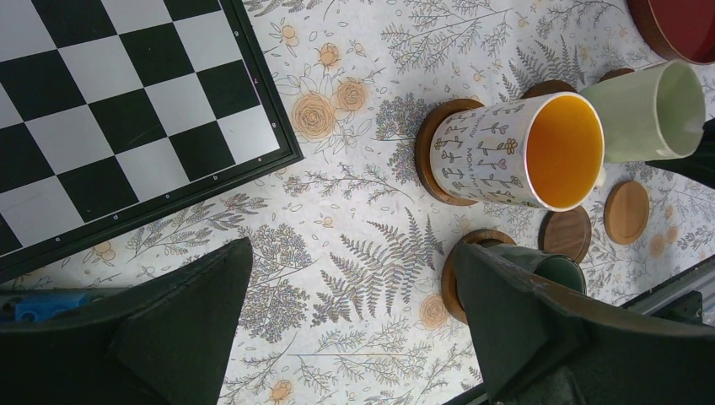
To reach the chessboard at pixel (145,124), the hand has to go left.
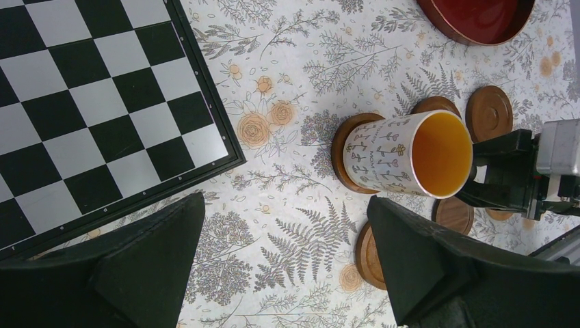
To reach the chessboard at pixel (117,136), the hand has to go left.
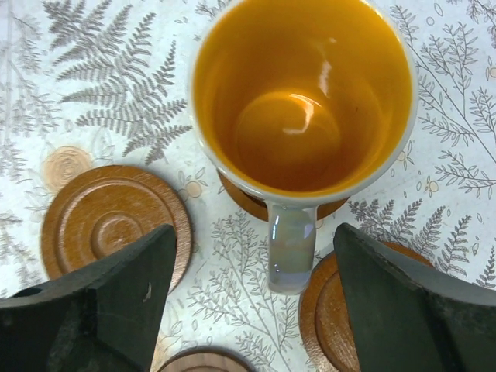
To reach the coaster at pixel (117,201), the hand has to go left.
